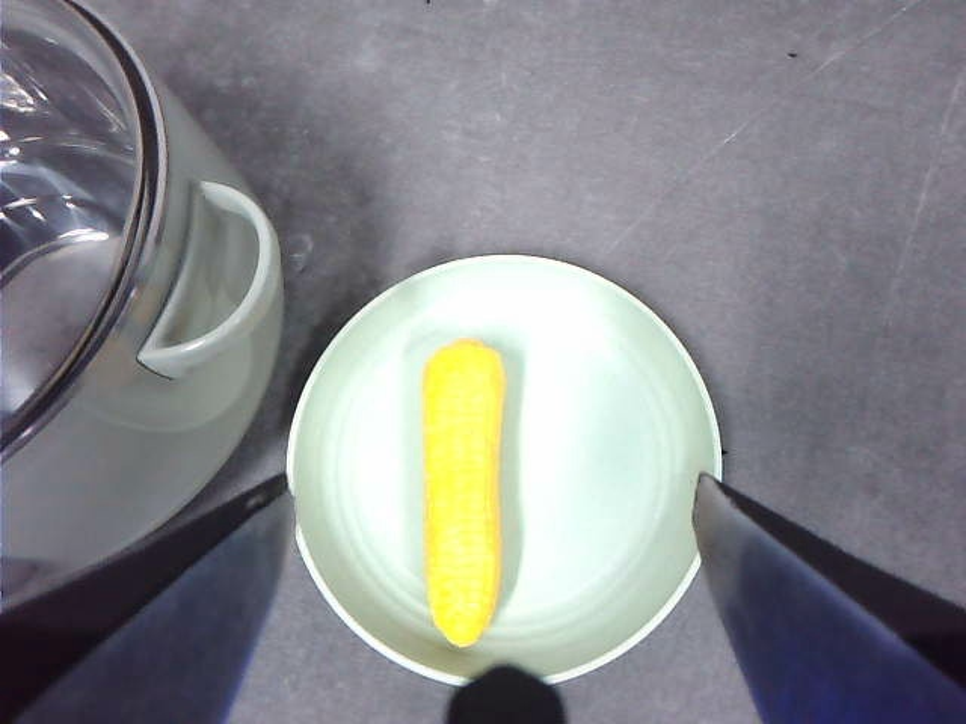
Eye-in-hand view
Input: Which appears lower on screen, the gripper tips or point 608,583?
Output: Point 608,583.
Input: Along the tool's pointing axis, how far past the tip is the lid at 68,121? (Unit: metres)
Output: 0.23 metres.
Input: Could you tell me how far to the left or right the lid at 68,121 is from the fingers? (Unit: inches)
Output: Left: 8 inches.
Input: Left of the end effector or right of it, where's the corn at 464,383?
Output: Left.
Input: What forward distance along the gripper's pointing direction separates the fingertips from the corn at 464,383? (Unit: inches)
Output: 7 inches.
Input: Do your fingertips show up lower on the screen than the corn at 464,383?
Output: Yes.
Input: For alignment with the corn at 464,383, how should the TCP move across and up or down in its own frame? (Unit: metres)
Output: Left: 0.01 metres, down: 0.05 metres.
